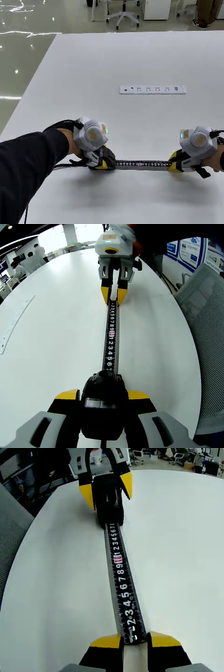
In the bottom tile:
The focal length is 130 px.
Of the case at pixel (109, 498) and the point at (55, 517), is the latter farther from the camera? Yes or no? Yes.
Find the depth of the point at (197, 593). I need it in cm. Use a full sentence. The z-distance from the camera to the point at (197, 593) is 13.4 centimeters.
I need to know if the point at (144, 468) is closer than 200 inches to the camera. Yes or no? Yes.
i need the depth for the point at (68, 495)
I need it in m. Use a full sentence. Along the camera's viewing axis, the point at (68, 495) is 0.396 meters out.
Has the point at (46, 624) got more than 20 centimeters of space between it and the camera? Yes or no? No.
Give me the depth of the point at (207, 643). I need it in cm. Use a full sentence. From where the picture was taken, the point at (207, 643) is about 9.4 centimeters away.
